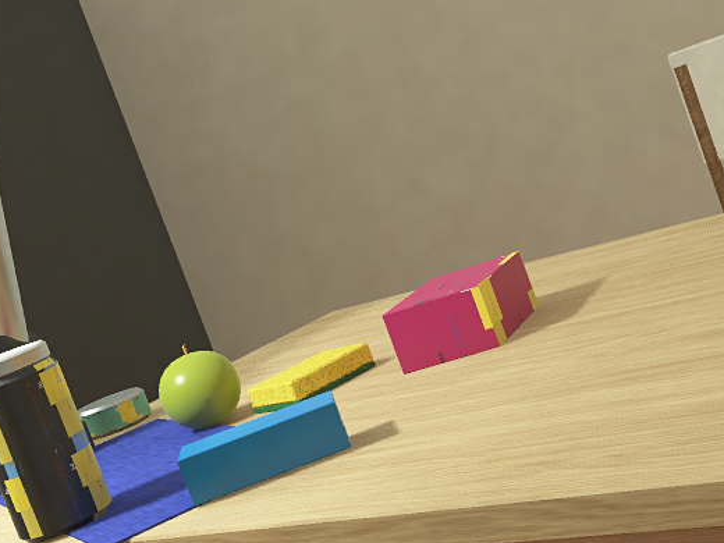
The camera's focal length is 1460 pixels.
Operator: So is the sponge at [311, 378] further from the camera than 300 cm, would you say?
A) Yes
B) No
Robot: B)
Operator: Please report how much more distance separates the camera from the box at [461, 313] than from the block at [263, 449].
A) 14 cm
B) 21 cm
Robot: B)
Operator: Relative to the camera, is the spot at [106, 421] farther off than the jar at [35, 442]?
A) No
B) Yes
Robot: B)
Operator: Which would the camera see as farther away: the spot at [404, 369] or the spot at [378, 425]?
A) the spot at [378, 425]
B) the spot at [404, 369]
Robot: B)
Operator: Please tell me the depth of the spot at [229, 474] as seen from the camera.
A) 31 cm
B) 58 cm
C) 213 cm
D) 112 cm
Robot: D)
